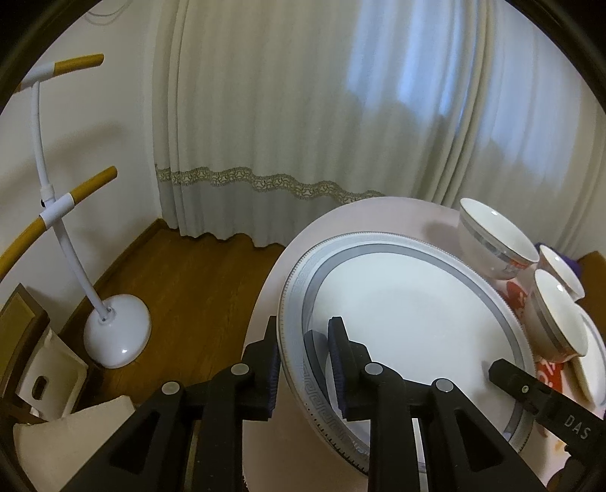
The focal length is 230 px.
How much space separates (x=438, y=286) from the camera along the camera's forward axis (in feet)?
0.590

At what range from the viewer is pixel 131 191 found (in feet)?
3.327

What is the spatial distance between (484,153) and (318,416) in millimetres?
1152

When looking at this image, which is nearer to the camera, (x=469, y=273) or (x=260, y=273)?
(x=469, y=273)

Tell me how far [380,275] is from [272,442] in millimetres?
139

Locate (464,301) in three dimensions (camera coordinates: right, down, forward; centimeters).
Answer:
(14.4, 2.8, 16.7)

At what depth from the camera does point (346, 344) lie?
0.318 ft

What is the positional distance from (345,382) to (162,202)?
135.7 centimetres

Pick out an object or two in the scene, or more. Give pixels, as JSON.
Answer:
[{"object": "cardboard box", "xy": [49, 382]}, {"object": "round table", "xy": [341, 223]}]

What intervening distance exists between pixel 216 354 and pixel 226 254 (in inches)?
24.61

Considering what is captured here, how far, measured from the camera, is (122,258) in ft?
3.672

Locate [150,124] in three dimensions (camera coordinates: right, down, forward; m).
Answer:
(-0.753, -0.743, 0.873)

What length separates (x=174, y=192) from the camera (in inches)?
41.32

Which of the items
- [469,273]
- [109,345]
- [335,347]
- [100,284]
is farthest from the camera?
[100,284]

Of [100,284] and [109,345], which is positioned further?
[100,284]

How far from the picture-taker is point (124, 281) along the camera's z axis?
3.546 ft

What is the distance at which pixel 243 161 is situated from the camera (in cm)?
95.7

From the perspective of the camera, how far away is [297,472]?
3.29 inches
